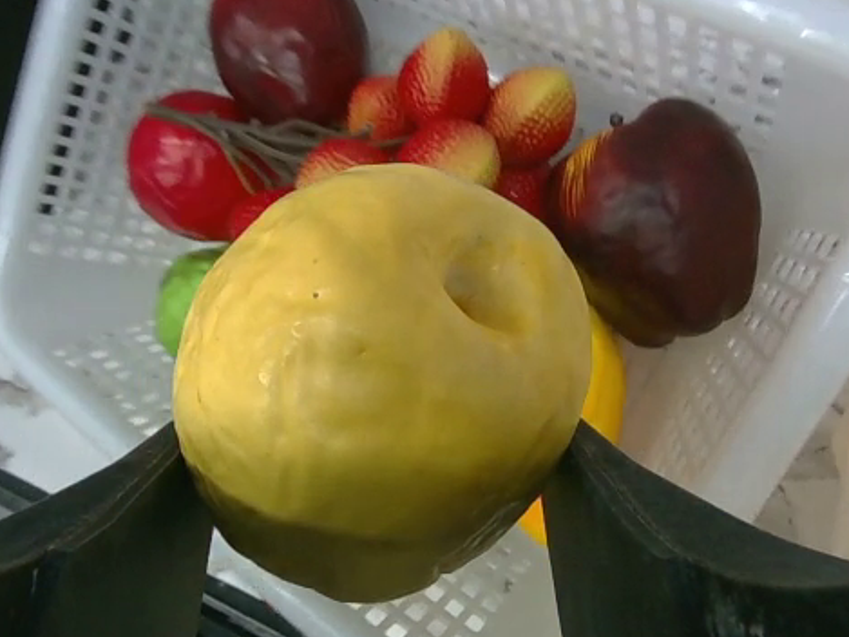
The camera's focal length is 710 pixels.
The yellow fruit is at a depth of 3.8 inches.
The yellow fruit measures 2.5 inches across.
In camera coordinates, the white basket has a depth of 7.7 inches.
